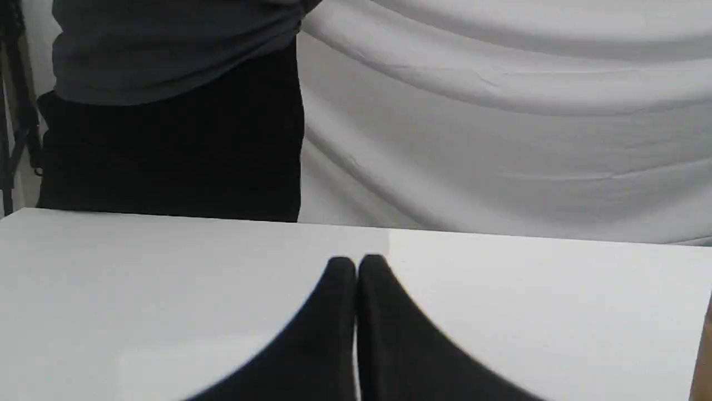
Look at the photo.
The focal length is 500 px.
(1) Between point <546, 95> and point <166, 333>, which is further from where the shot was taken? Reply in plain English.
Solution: Point <546, 95> lies farther out.
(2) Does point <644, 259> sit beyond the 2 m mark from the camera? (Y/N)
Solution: N.
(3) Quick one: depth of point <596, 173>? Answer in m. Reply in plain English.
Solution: The depth is 1.28 m.
